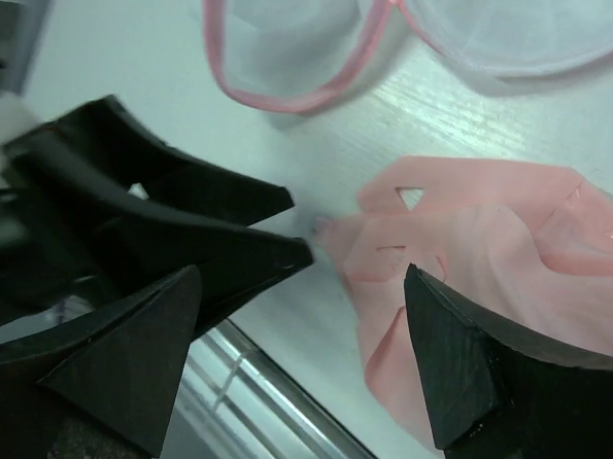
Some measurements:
> please estimate depth for the point at column 275, row 392
Measure in cm. Answer in a sentence.
Its depth is about 31.7 cm.
> Which sits further from the lens, the point at column 438, row 166 or the point at column 573, row 244? Answer in a sentence.
The point at column 438, row 166 is more distant.
> what's the real distance the point at column 275, row 392 to the point at column 374, row 410
Measure in cm. Answer in a sentence.
It's about 8.2 cm.
> The point at column 442, row 347 or the point at column 219, row 125, farther from camera? Answer in a sentence.
I think the point at column 219, row 125.
> In this image, is the point at column 374, row 410 over 15 cm away from the camera? (Y/N)
Y
> So how far away from us is the point at column 290, row 308 in this picture (cm)? Tell me briefly.
31.3 cm or so.
